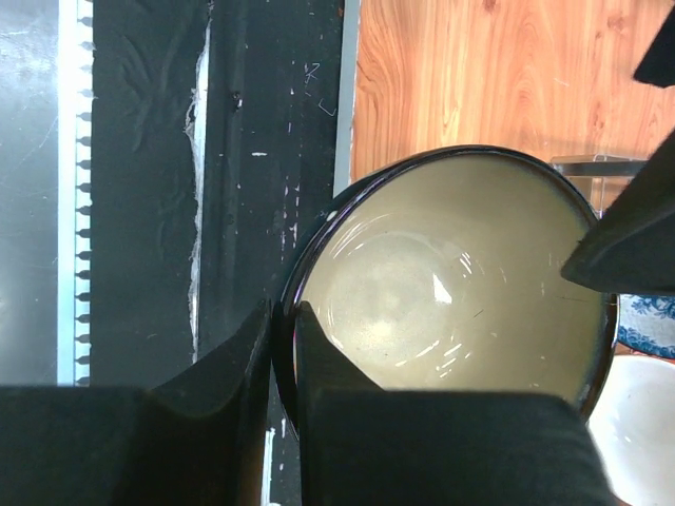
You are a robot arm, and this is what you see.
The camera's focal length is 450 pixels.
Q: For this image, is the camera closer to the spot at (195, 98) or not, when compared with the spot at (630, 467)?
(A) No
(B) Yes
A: (B)
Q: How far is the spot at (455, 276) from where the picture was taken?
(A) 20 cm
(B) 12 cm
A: (A)
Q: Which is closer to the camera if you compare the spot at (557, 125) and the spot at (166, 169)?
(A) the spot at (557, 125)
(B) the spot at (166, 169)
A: (B)
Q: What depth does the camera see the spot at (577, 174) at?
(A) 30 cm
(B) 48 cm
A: (A)
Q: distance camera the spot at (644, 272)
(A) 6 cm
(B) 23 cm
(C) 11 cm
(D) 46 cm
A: (C)
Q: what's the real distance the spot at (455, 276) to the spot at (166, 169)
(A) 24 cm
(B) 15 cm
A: (B)
